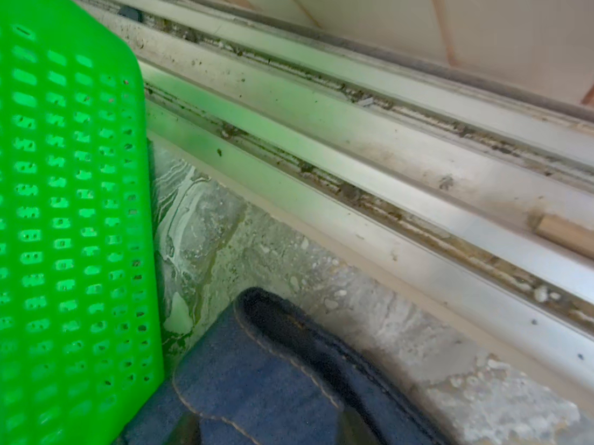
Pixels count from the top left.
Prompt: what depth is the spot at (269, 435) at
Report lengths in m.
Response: 0.136 meters.

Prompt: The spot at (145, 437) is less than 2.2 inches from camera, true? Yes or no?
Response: No.

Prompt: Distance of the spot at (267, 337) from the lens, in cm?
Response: 12.1 centimeters.

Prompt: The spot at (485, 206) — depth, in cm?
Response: 15.3 centimeters.

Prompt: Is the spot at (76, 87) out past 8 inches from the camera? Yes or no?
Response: No.

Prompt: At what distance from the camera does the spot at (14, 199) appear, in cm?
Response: 11.2 centimeters.

